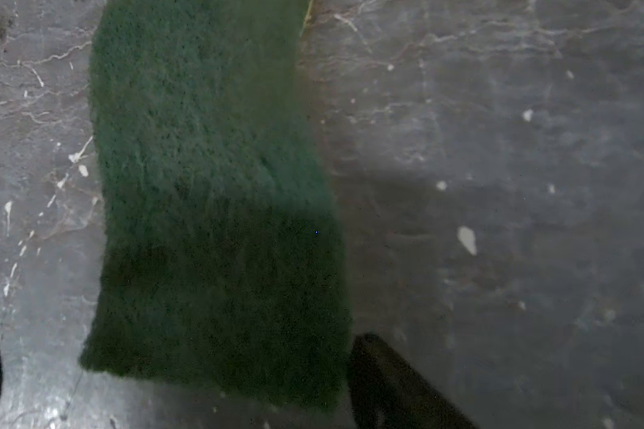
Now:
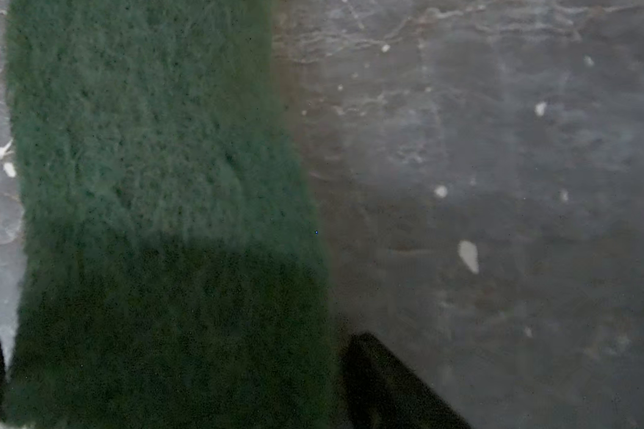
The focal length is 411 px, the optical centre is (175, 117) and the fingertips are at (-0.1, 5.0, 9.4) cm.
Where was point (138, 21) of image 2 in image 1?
[191, 56]
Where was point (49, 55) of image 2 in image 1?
[123, 84]
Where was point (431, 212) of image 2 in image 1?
[433, 203]
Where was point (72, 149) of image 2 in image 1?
[141, 154]
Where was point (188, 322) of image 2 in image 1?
[233, 289]
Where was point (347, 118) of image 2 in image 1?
[359, 125]
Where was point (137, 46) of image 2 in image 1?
[190, 75]
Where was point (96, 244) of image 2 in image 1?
[160, 227]
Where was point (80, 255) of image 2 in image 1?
[148, 236]
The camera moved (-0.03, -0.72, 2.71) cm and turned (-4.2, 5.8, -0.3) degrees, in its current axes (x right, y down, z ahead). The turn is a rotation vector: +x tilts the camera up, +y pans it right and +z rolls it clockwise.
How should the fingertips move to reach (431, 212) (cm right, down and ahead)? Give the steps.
In image 1: (433, 203)
Lens distortion: small
Without the rotation = (433, 203) rotated by (4.2, -5.8, 0.3) degrees = (375, 169)
Disparity in x = 375 - 431 = -56 px
Pixels from centre = 375 - 175 = 200 px
Depth = (focal length * move right - pixels from centre * move ahead) / disparity = (411 * (-0.03) - 200 * 2.71) / (-56) = (-12.33 - 542) / (-56) = -554.33 / (-56) = 9.9 cm
Right of the camera = (x - centre x) * depth / focal length = (431 - 175) * 9.9 / 411 = 6.2 cm
Down from the camera = (y - centre y) * depth / focal length = (212 - 117) * 9.9 / 411 = 2.3 cm
From the fingertips = (right, down, depth) - fingertips = (6.2, 2.3, 9.9) - (-0.1, 5.0, 9.4) = (6.3, -2.7, 0.5) cm
Is that point where the fingertips would close? no
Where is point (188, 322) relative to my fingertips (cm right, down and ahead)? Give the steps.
In image 1: (233, 289)
Lens distortion: small
Without the rotation = (233, 289) rotated by (4.2, -5.8, 0.3) degrees = (189, 253)
Disparity in y = 253 - 322 = -69 px
Pixels from centre = 253 - 117 = 136 px
Depth = (focal length * move down - pixels from centre * move ahead) / disparity = (411 * (-0.72) - 136 * 2.71) / (-69) = (-295.92 - 368.56) / (-69) = -664.48 / (-69) = 9.6 cm
Right of the camera: about 0.3 cm
Down from the camera: about 4.5 cm
From the fingertips = (right, down, depth) - fingertips = (0.3, 4.5, 9.6) - (-0.1, 5.0, 9.4) = (0.4, -0.5, 0.2) cm
Is that point where the fingertips would close? yes
